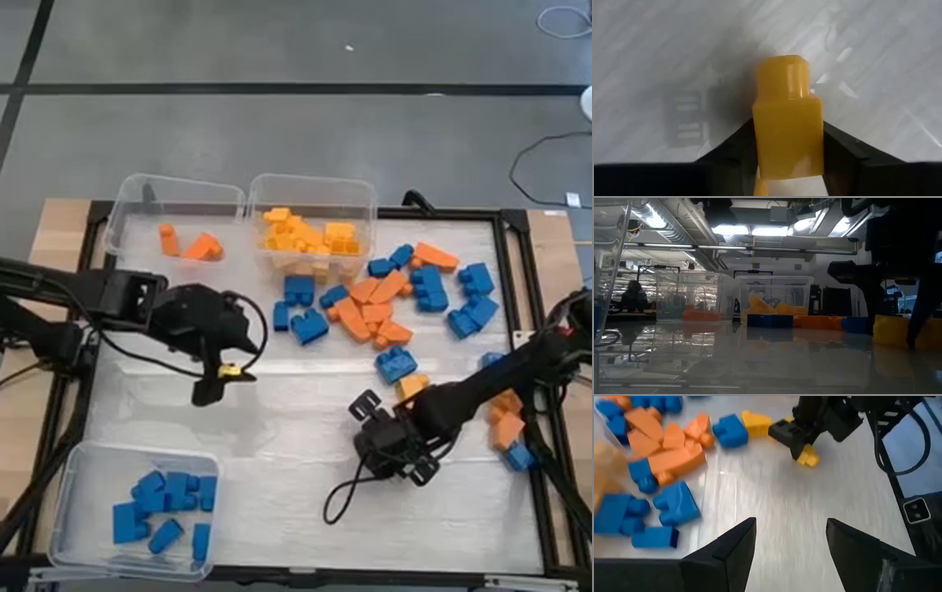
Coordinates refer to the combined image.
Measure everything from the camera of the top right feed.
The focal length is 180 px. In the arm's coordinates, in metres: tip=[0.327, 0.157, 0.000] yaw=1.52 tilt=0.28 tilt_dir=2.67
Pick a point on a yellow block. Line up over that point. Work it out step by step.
Yellow block: pixel (788, 131)
Where the gripper would land: (784, 127)
Error right in the picture: about -0.004 m
Error up in the picture: about 0.006 m (measured parallel to the ground, though from here the point appears below the landing spot)
Picture right, in the arm's axes = (cos(yaw), sin(yaw)) = (cos(1.52), sin(1.52)) = (0.051, 0.999)
Picture up, in the arm's axes = (-sin(yaw), cos(yaw)) = (-0.999, 0.051)
Move = error right * picture right + error up * picture up = -0.004 * (0.051, 0.999) + 0.006 * (-0.999, 0.051) = (-0.006, -0.004) m
Goal = tip + move = (0.327, 0.157) + (-0.006, -0.004) = (0.321, 0.153) m
Length of the move = sqrt((-0.006)^2 + (-0.004)^2) = 0.007 m
Lined up to begin with (within 0.02 m)? 0.007 < 0.02, so yes
